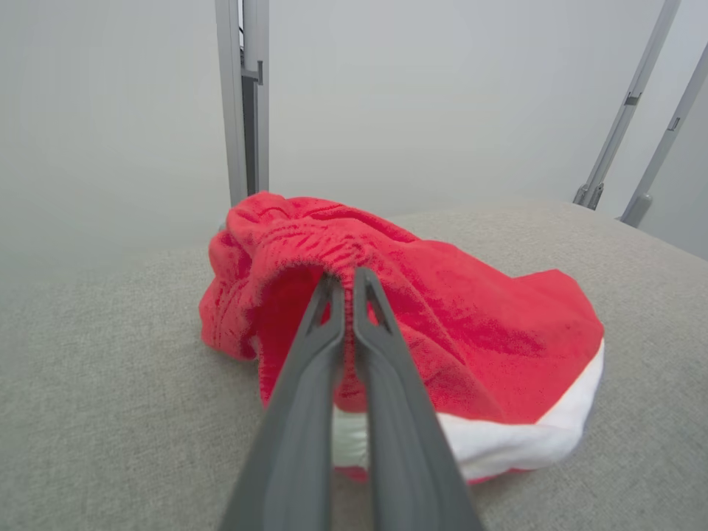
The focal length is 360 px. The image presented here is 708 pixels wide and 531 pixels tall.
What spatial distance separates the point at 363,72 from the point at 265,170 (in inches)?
9.49

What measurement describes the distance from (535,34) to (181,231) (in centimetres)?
80.0

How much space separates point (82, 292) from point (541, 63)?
3.025 feet

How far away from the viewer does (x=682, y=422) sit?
0.741ft

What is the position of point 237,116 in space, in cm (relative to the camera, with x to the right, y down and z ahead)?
(-18.4, -23.5, 56.2)

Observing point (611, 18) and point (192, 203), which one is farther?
point (611, 18)

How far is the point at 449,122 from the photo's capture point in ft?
2.453

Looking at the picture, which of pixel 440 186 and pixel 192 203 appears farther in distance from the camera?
pixel 440 186

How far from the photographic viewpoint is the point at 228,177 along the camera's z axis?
60.4 cm

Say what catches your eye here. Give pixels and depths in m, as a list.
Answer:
- garment (477, 324): 0.195 m

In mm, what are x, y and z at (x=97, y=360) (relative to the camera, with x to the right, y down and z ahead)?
(-156, 58, 219)

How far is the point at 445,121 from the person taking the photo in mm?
743

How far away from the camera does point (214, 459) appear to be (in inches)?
6.98

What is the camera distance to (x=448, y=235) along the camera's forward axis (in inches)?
15.88

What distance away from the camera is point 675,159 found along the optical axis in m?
0.943

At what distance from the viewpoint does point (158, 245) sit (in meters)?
0.608

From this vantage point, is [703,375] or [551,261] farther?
[551,261]

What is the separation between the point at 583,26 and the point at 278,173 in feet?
2.467
